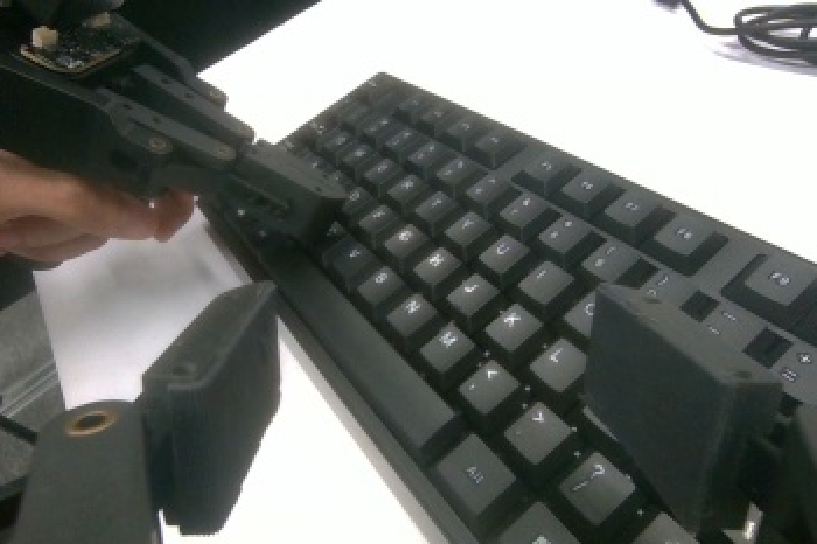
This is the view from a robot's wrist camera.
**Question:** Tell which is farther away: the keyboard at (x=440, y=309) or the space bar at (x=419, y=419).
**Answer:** the keyboard

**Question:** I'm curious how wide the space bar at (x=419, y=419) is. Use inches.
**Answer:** 0.7 in

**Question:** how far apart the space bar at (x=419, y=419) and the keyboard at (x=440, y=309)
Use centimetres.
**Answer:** 4.2 cm

